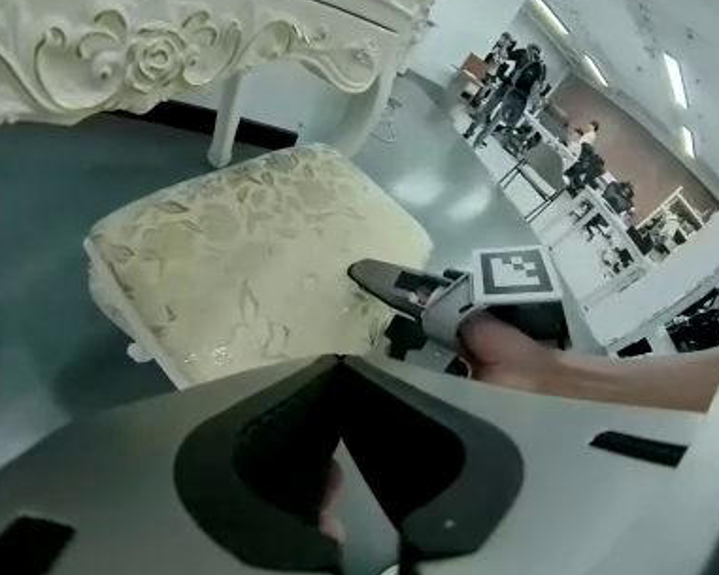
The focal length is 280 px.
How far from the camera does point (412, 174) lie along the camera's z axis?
4.684 ft

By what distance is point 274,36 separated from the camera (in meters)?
0.159

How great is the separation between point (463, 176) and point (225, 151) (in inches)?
63.53

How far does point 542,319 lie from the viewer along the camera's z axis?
8.07 inches

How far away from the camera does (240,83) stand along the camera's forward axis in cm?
53.6

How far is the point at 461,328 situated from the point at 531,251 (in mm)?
93

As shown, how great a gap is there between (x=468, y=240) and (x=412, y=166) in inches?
20.93

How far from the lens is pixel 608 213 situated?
71.01 inches

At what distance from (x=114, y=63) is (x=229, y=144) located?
0.730 meters

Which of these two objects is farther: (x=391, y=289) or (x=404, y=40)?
(x=404, y=40)

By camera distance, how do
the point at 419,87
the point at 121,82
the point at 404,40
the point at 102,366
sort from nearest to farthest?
the point at 121,82, the point at 404,40, the point at 102,366, the point at 419,87

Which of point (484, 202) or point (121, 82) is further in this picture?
point (484, 202)

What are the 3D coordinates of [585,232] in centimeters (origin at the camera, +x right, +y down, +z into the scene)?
(383.8, -72.3, 407.2)

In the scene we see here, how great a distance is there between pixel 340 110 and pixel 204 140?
974 mm

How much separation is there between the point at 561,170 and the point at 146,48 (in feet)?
9.187

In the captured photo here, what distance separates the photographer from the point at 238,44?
14.1 centimetres

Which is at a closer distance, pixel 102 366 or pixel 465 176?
pixel 102 366

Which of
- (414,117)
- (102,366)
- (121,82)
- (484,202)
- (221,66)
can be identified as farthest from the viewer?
(414,117)

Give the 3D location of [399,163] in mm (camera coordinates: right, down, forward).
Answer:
(224, -671, 1434)

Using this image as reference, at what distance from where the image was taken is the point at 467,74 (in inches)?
121.04

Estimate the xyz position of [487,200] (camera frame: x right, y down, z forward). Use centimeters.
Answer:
(87.3, -55.2, 176.1)

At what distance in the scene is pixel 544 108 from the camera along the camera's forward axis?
13.458ft

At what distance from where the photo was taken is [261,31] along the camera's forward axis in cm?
14.6
